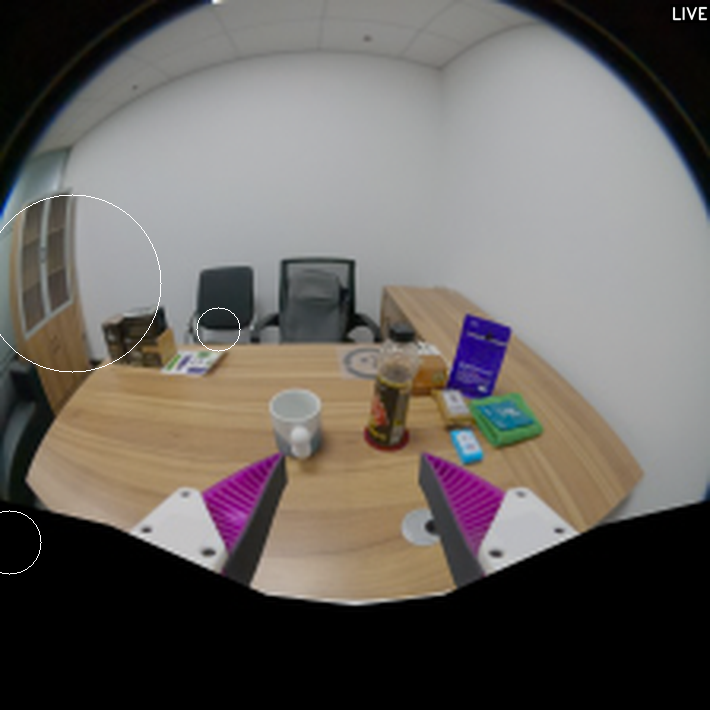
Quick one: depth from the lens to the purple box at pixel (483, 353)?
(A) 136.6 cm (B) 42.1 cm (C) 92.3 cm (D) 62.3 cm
D
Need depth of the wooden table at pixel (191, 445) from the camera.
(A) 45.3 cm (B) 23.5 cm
A
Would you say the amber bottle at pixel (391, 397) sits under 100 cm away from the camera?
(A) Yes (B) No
A
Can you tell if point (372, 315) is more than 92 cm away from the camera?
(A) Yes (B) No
A
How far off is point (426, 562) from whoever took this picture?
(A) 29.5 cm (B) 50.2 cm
A
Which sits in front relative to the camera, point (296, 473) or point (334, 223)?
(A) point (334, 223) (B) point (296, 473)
B
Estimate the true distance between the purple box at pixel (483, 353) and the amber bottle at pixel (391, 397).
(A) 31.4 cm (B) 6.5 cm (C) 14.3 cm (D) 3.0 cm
A
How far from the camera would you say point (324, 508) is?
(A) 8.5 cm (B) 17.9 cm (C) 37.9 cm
C
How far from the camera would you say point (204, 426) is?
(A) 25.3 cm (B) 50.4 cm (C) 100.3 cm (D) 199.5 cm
B
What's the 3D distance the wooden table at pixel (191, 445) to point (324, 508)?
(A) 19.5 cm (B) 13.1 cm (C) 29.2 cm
C
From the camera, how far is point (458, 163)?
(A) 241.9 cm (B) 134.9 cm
B
